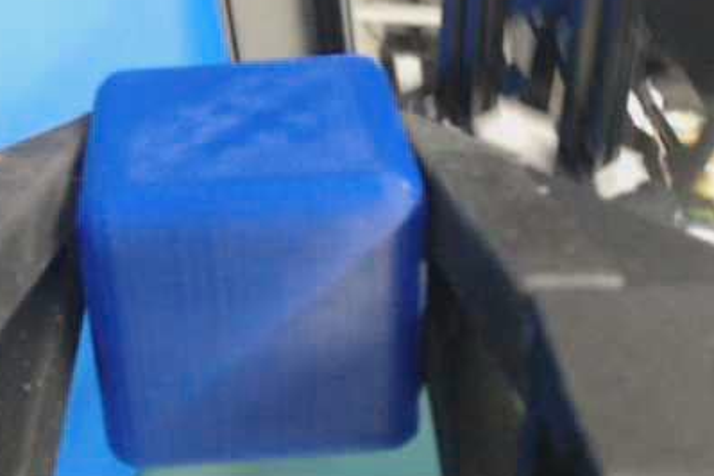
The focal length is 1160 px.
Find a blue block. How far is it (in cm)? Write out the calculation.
Position in the image: (251, 256)
Opposite edges: (81, 273), (425, 250)
Span in the image = √((425 - 81)² + (273 - 250)²) = 345 px
Physical span ≈ 3.7 cm
Distance = focal length × physical span / span in the image = 1160 × 3.7 / 345 = 12.4 cm
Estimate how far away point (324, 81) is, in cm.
14.1
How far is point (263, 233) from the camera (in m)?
0.12
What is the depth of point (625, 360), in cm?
8.0
